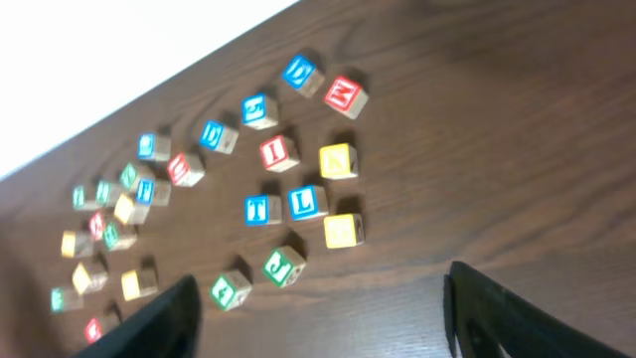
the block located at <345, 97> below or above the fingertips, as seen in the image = Above.
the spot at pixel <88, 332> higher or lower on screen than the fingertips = Lower.
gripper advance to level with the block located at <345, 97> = 25.7 cm.
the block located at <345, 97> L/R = Right.
